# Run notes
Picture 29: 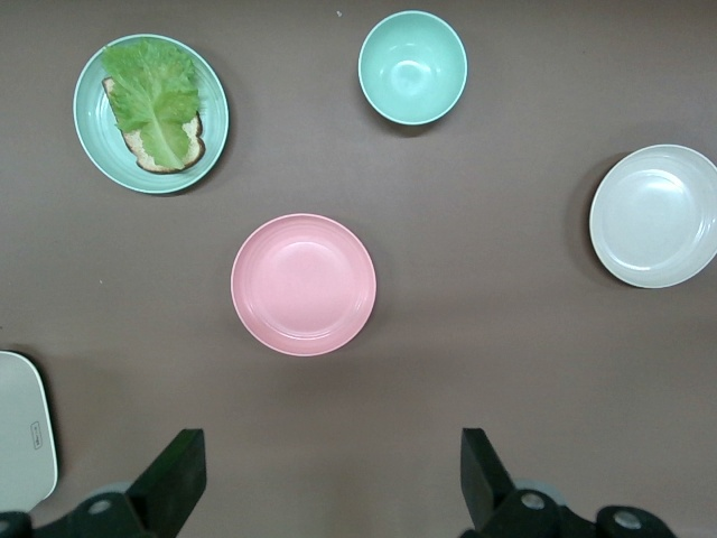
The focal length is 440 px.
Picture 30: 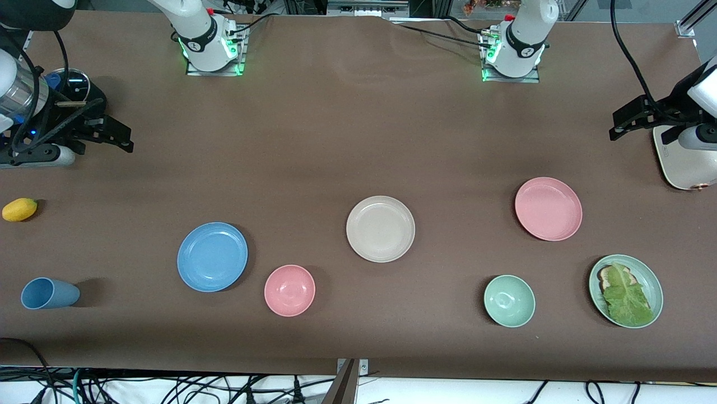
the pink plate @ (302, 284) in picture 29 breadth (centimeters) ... 19.8
